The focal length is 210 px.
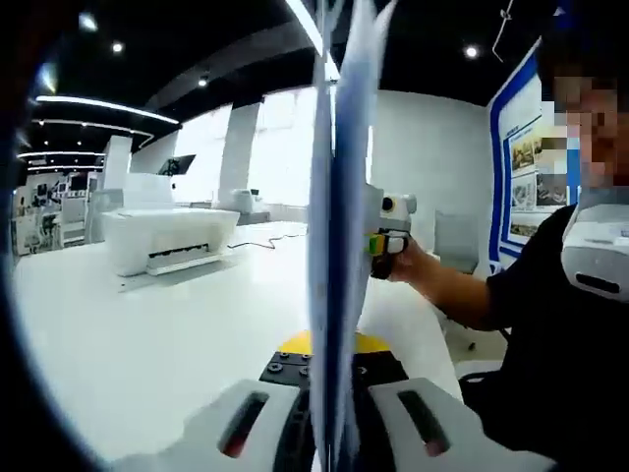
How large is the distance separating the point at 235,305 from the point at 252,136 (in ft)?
10.15

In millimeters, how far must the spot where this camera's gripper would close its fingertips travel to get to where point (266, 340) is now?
173

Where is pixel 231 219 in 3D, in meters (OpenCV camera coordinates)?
(-0.306, -0.051, 0.598)

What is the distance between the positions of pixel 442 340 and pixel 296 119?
9.907 ft

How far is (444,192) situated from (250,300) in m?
2.39

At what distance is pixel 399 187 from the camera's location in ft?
7.42

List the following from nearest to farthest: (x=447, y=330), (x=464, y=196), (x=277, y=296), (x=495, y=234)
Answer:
(x=277, y=296) < (x=447, y=330) < (x=495, y=234) < (x=464, y=196)

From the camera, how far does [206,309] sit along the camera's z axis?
29.1 cm

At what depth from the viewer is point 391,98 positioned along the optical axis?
7.107 ft

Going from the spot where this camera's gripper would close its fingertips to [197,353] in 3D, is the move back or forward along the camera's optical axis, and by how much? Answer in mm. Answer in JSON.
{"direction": "forward", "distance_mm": 59}

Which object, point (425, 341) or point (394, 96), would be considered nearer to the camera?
point (425, 341)

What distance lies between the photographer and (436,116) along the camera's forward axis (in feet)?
6.63

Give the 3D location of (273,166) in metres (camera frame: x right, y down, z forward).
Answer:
(-0.783, -0.979, 2.744)

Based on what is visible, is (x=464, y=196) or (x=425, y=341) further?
(x=464, y=196)

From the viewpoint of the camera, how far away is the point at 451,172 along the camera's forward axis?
205.7 centimetres

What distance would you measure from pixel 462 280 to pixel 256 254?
64.1 cm

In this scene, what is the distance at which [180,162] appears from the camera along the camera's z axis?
2117mm

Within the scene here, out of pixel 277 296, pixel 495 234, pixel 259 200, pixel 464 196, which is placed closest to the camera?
pixel 277 296

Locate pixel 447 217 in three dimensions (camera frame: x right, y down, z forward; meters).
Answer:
(1.012, -0.155, 1.559)

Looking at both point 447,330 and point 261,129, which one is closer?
point 447,330

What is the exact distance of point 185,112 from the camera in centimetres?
308.0

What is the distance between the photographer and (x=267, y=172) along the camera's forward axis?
2.78m

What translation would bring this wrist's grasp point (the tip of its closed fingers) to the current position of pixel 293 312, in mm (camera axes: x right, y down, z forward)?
(-59, 81, 214)

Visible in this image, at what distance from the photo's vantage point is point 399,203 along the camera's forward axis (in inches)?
13.05

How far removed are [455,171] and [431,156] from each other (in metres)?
0.34

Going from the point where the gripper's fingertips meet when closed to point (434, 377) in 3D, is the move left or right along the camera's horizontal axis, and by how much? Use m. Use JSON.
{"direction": "right", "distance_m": 0.131}

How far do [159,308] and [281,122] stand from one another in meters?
3.02
